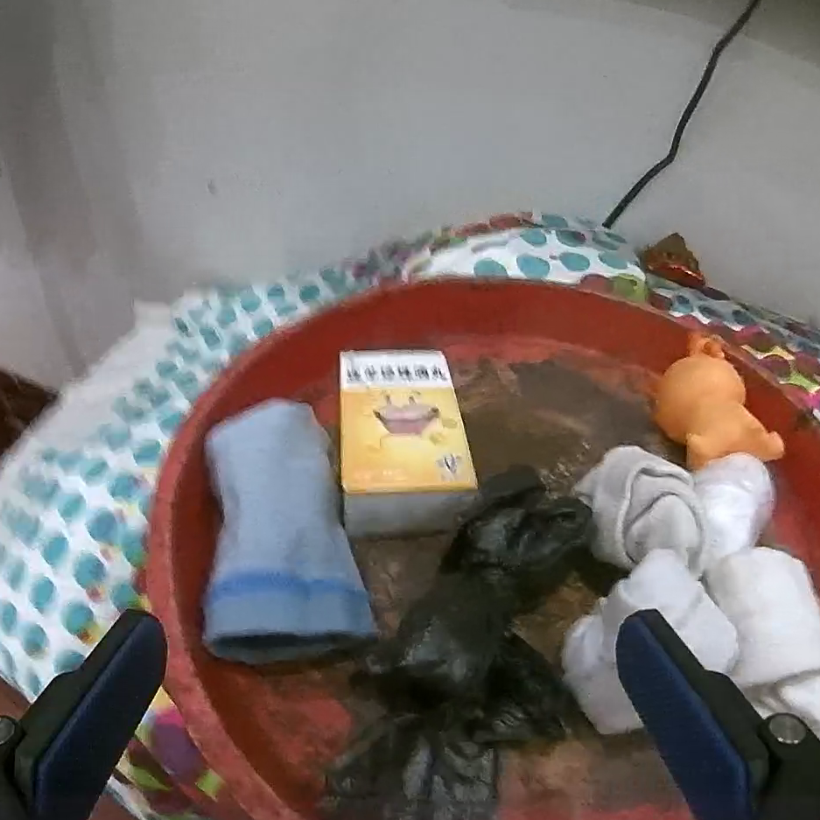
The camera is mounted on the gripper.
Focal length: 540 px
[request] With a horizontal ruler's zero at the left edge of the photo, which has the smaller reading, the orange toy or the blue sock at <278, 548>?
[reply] the blue sock
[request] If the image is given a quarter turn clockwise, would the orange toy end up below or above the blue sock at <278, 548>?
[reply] below
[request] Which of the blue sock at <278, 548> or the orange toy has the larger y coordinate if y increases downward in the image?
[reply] the blue sock
